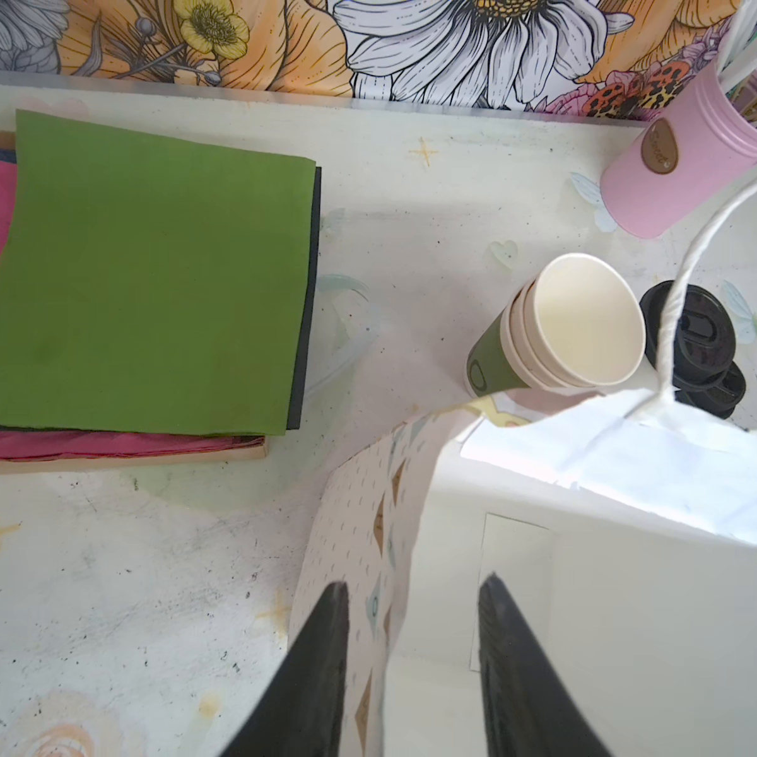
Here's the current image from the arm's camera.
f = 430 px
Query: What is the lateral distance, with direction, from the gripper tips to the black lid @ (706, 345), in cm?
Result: 23.4 cm right.
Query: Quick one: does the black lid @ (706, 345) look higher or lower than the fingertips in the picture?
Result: Higher.
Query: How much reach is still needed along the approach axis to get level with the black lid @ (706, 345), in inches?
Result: 9.6 in.
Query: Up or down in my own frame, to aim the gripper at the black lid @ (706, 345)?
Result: Down.
